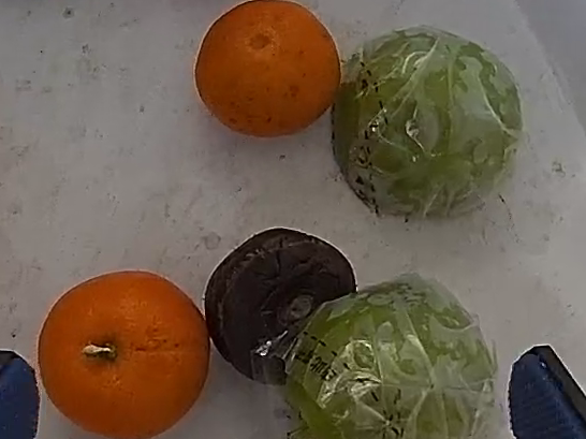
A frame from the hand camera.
> If the photo were cut vertically halfway between the green fruit located at x=423, y=114 and the dark fruit located at x=262, y=293, would the dark fruit located at x=262, y=293 be on the right or left piece? Return JSON.
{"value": "left"}
> To bring the green fruit located at x=423, y=114 toward the dark fruit located at x=262, y=293, should the gripper drag it rightward in the image? Return JSON.
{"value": "no"}
